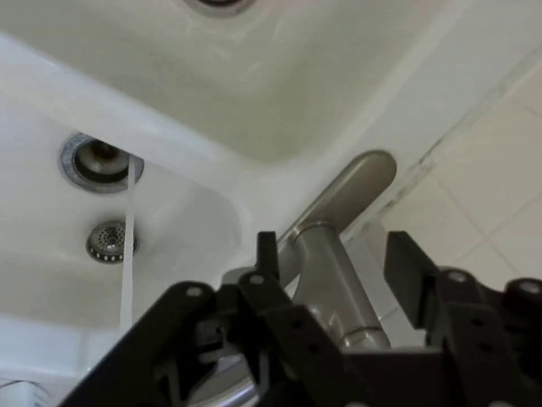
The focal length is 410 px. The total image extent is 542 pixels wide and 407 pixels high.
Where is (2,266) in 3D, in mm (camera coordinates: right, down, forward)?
(-420, 99, 638)

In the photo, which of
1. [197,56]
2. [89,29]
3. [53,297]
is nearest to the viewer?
[89,29]

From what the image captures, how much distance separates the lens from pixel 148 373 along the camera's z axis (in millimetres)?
87

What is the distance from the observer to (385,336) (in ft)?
1.264

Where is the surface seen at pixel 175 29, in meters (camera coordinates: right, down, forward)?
(-0.123, -0.224, 0.532)

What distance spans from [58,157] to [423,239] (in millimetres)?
516

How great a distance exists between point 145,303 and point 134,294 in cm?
4.6

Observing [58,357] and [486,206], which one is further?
[58,357]

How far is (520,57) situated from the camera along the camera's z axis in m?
0.439

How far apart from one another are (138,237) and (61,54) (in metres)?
0.387

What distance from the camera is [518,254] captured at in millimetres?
448

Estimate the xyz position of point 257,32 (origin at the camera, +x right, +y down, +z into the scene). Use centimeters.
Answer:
(-1.8, -23.0, 55.9)

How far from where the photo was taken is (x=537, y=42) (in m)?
0.432

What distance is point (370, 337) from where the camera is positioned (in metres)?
0.378

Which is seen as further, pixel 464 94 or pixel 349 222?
pixel 349 222

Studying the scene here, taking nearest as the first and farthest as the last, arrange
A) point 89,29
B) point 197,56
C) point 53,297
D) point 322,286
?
point 322,286 < point 89,29 < point 197,56 < point 53,297

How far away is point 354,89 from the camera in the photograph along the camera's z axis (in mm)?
462

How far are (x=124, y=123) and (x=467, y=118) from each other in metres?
0.378

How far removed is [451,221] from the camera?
51.2 cm

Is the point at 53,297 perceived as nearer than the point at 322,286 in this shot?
No

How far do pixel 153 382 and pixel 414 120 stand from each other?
44.1 cm

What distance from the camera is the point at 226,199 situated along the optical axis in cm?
49.0
